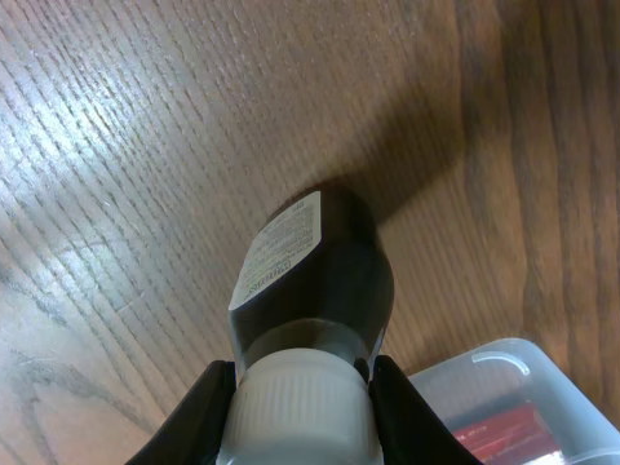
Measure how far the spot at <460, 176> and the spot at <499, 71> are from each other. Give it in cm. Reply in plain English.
4.0 cm or so.

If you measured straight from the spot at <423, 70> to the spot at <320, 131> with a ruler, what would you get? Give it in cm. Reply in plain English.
Around 4.2 cm.

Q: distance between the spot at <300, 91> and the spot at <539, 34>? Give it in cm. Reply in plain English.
They're about 8.6 cm apart.

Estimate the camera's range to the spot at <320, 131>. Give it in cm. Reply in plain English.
I'd estimate 15.8 cm.

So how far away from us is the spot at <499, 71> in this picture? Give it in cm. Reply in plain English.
Estimated at 15.4 cm.

